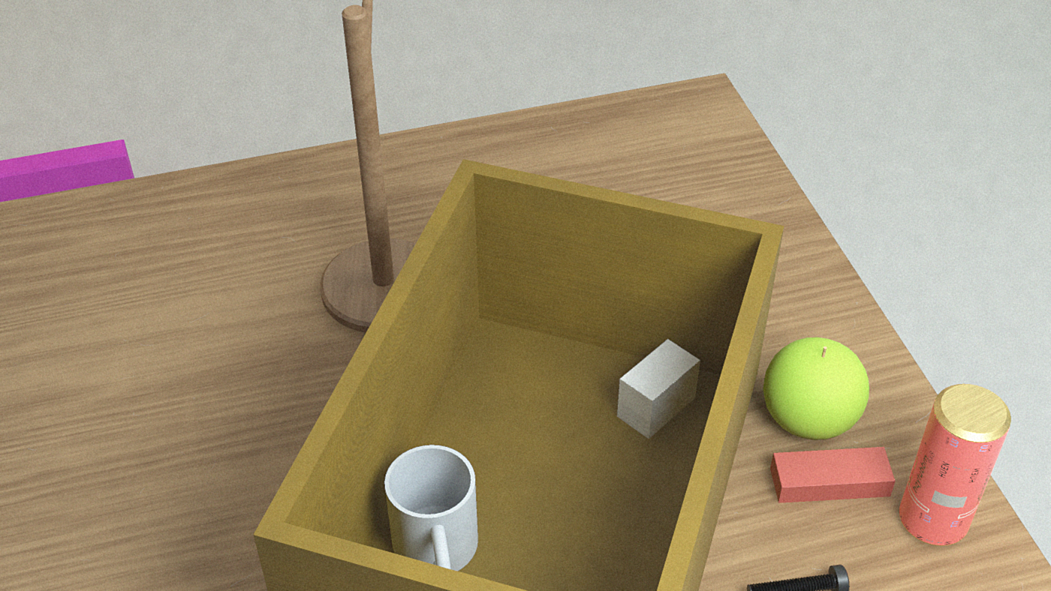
### Looking at this photo, what's the depth of the mug near x=432, y=493? Give it in mm.
1030 mm from the camera.

### Camera distance of the block near x=658, y=388? Give it in mm.
About 1067 mm from the camera.

### Estimate depth: the point at x=978, y=328. Give it in mm.
About 2254 mm.

### Camera-to-can near x=953, y=463 range? Give it in mm.
The can near x=953, y=463 sits about 951 mm away.

### Range to the point at x=583, y=366? Give it in mm.
Its depth is about 1148 mm.

